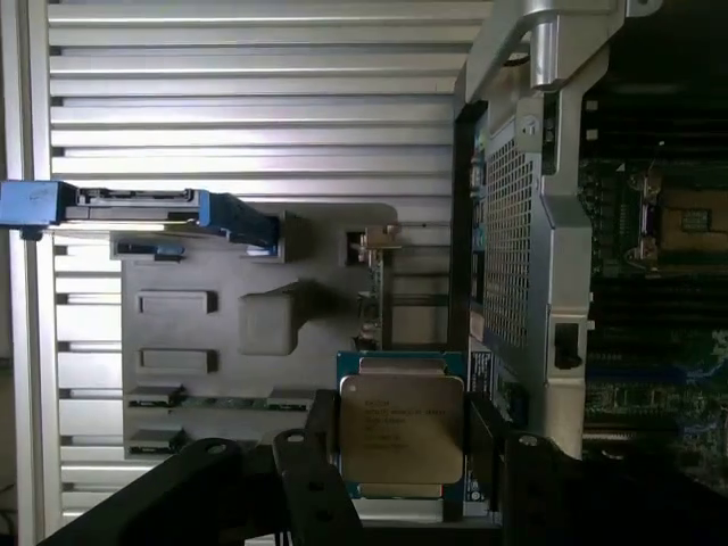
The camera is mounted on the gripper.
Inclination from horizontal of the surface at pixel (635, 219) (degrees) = 5
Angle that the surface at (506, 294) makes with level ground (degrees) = 90
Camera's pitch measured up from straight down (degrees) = 2
